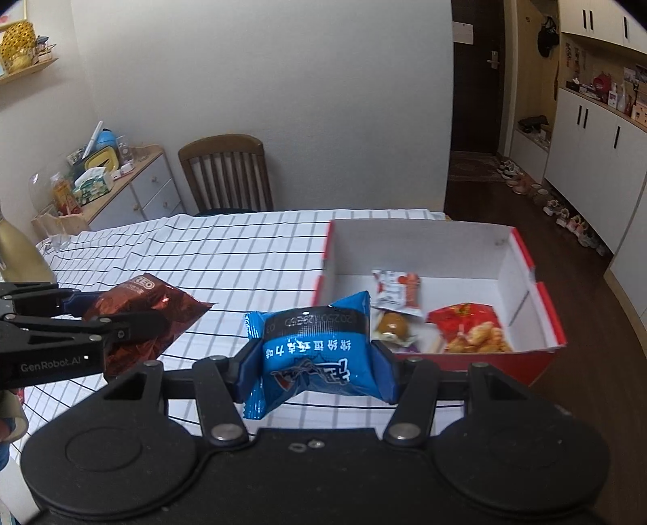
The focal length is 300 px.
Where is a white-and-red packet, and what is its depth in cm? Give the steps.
Pixel: (396, 289)
Endpoints: (376, 291), (419, 295)
Size in the image = √((419 - 376)² + (295 - 291)²) = 43 px
Real size ≈ 6.1 cm
Depth = focal length × real size / size in the image = 300 × 6.1 / 43 = 42.6 cm
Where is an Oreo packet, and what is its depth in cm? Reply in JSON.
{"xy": [149, 295], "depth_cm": 16.2}
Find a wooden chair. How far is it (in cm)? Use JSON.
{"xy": [227, 174], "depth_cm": 124.1}
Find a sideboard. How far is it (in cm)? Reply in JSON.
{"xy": [121, 190], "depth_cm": 92.4}
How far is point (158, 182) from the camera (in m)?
1.158
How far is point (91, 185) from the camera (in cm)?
84.6
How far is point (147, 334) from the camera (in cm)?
14.7
